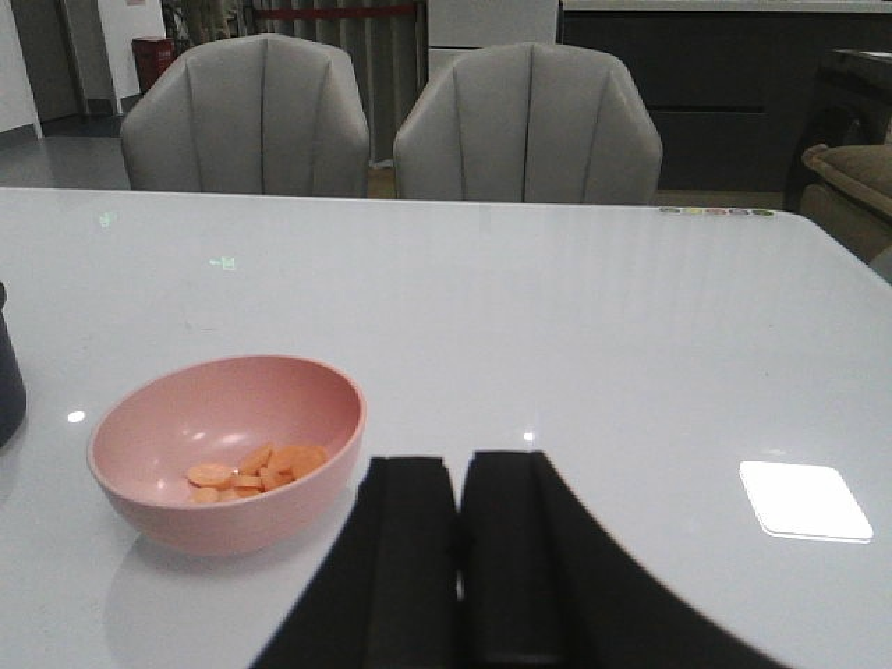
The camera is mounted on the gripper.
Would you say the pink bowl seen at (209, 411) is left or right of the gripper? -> Hmm, left.
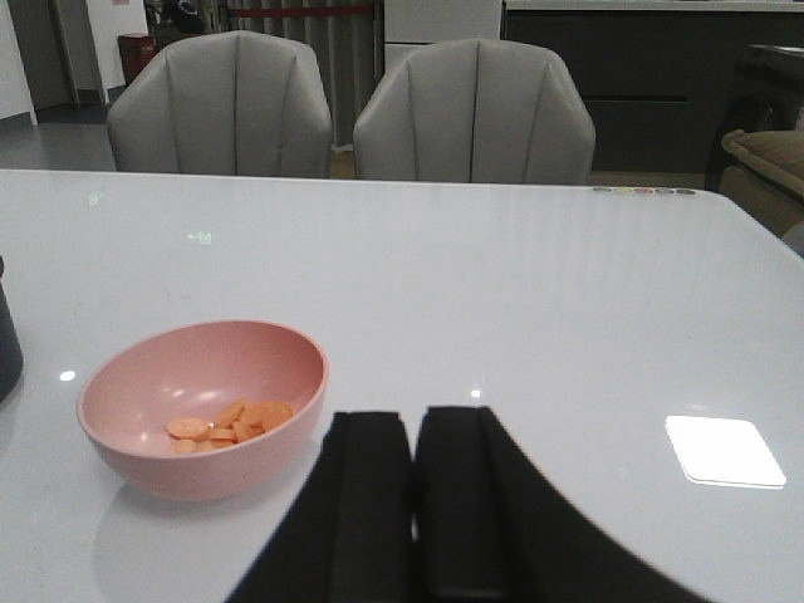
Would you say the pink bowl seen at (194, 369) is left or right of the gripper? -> Hmm, left.
